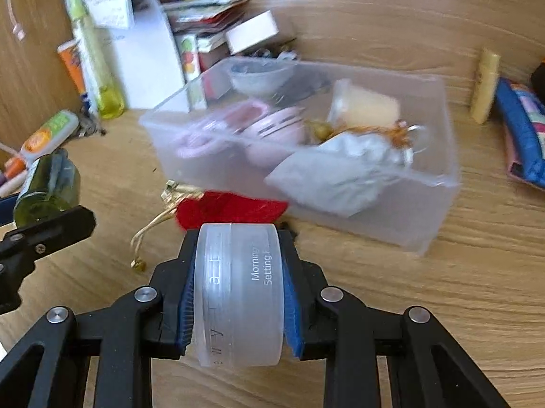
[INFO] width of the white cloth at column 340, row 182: 2 inches.
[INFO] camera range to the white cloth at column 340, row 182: 7 inches.
